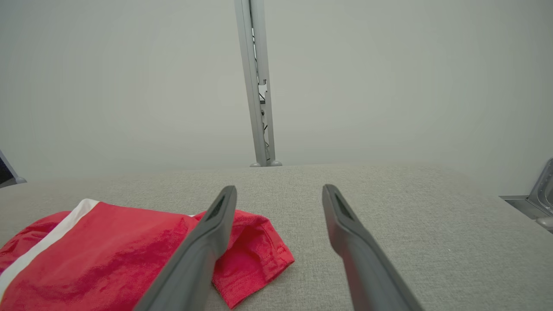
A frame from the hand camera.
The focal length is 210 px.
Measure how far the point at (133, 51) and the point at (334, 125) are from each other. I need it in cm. approximately 62.4 centimeters
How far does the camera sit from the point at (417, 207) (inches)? approximately 11.4 inches
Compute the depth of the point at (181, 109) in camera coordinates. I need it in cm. approximately 66.2 centimeters
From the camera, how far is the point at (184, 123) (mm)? approximately 682 millimeters
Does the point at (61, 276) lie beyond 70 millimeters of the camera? yes
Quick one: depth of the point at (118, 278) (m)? approximately 0.163 meters
